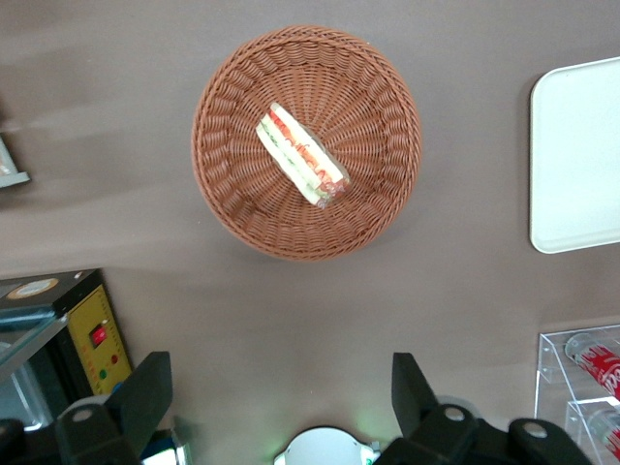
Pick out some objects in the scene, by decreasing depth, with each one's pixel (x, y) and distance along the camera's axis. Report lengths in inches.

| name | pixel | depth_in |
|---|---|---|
| clear acrylic rack | [567, 395] | 26.4 |
| red soda bottle | [589, 354] | 23.0 |
| white tray | [575, 109] | 20.3 |
| white tray | [10, 175] | 20.3 |
| brown wicker basket | [333, 82] | 19.3 |
| black and yellow machine | [62, 343] | 19.0 |
| wrapped sandwich | [318, 176] | 16.6 |

